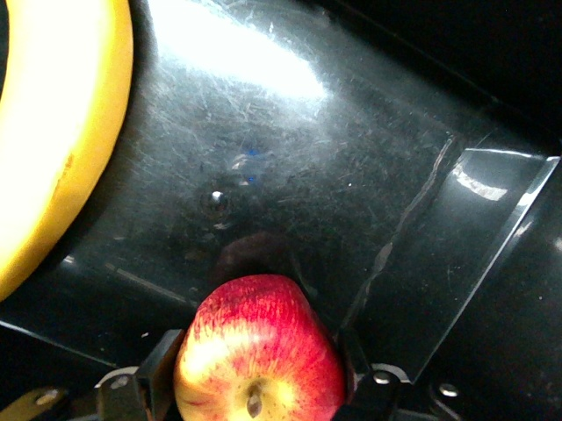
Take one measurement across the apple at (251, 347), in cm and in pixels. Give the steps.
Real span ~ 6.1 cm
Opposite edges: (181, 347), (334, 347)
Span in the image = 334 - 181 = 153 px
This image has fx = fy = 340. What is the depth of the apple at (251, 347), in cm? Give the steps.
Distance from the camera = focal length * real span / span in the image = 340 * 6.1 / 153 = 13.6 cm
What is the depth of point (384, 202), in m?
0.177
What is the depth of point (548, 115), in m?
0.159
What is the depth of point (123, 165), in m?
0.164
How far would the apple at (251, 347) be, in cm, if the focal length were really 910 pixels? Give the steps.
Distance from the camera = focal length * real span / span in the image = 910 * 6.1 / 153 = 36.3 cm
